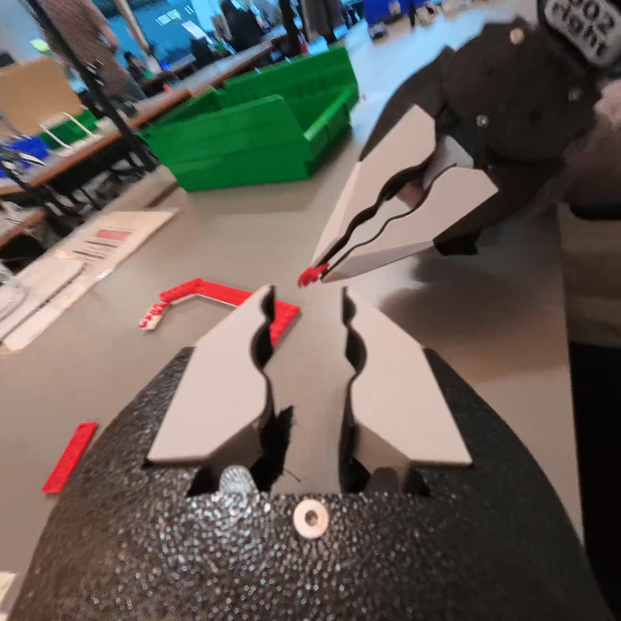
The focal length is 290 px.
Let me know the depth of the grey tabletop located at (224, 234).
About 0.379 m.
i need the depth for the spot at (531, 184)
About 0.150 m.
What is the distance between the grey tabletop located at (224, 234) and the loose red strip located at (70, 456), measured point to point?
About 0.275 m.
